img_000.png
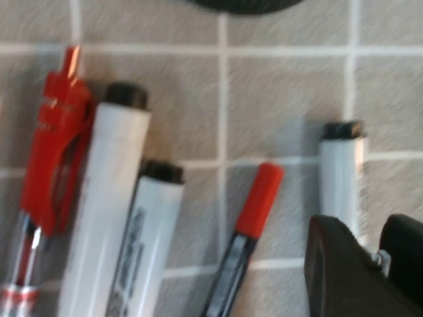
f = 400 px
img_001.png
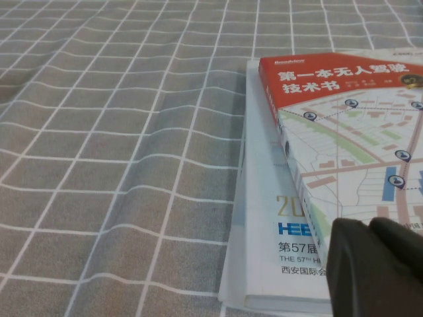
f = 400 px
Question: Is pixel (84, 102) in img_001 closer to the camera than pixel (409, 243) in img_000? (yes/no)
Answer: no

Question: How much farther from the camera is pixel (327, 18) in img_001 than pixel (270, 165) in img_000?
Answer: 42.4 cm

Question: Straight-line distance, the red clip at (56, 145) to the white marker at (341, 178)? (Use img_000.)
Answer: about 9.5 cm

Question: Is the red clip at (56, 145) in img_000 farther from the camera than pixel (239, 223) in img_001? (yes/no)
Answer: no

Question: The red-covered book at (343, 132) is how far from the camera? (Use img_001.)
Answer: about 31.2 cm

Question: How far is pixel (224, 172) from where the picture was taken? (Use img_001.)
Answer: about 32.8 cm

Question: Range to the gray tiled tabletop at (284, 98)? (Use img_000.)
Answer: about 14.5 cm

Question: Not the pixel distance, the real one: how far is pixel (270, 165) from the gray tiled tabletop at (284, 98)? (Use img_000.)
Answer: about 2.5 cm

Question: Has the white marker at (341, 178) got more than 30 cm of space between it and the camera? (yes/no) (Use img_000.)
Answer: no

